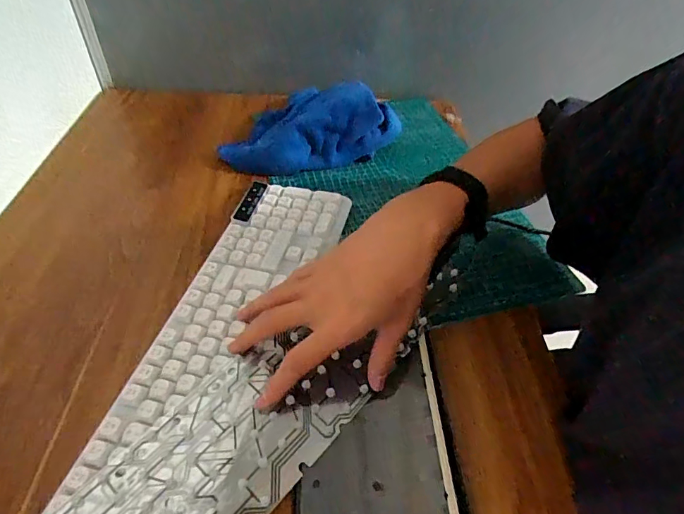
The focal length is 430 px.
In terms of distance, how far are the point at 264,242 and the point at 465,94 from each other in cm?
51.9

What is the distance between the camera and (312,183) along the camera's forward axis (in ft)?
1.943

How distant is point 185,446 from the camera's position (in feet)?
1.046

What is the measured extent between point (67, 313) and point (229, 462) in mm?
221

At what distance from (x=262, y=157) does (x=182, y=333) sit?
0.284 metres

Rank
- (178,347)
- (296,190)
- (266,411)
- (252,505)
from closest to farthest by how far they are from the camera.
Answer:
(252,505)
(266,411)
(178,347)
(296,190)

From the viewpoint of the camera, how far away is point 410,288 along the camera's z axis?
0.321 m

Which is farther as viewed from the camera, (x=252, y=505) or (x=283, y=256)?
(x=283, y=256)

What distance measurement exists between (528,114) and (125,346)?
75.2 cm

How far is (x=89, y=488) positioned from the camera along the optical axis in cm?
30.0

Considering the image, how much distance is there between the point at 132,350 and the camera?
40.1 cm

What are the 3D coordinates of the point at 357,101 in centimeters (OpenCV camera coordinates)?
(2.2, -21.4, 59.1)

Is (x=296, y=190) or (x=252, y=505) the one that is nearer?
(x=252, y=505)

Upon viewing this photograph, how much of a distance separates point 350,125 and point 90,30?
0.523 metres

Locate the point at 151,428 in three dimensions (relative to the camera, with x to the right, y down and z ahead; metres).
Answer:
(-0.146, 0.131, 0.329)

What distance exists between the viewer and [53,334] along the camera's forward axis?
1.281 ft

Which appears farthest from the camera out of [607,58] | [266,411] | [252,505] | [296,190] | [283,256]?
[607,58]

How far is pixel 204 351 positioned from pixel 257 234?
153 mm

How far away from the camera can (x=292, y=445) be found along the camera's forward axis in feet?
1.068

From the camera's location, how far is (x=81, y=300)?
1.355 feet

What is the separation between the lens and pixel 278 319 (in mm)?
346

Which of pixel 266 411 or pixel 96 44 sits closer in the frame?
pixel 266 411

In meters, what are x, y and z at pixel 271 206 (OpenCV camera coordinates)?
(-0.085, -0.061, 0.515)
